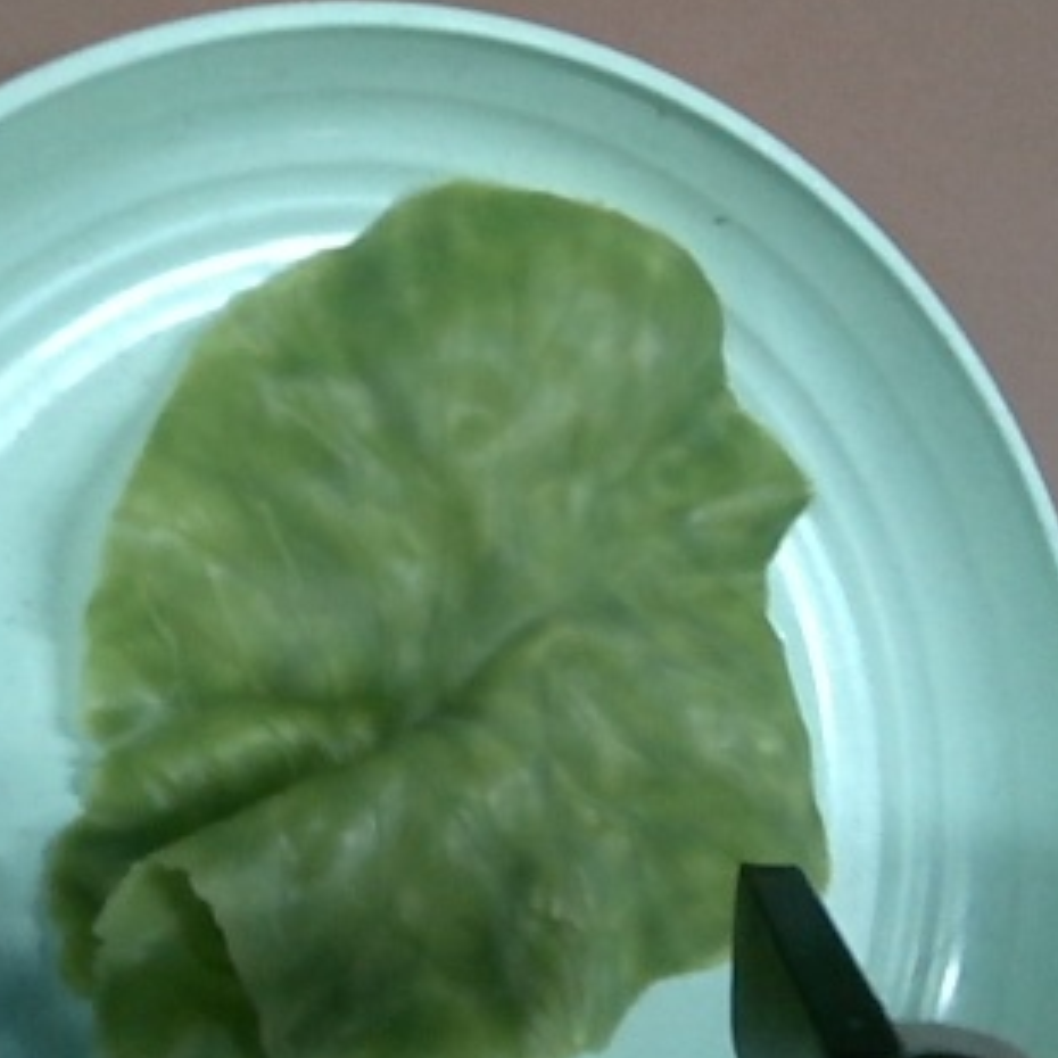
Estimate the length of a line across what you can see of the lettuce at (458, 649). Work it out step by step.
Actual span ≈ 11.1 cm
Endpoints: (55, 892), (787, 453)
Span in the image = √((787 - 55)² + (892 - 453)²) = 854 px
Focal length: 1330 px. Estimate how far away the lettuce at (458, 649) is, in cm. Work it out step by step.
Distance from the camera = focal length · actual span / span in the image = 1330 · 11.1 / 854 = 17.3 cm
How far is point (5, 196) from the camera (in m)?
0.15
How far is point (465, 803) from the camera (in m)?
0.15
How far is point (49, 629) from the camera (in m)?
0.15
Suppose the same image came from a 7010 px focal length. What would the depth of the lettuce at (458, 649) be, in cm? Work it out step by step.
Distance from the camera = focal length · actual span / span in the image = 7010 · 11.1 / 854 = 91.1 cm
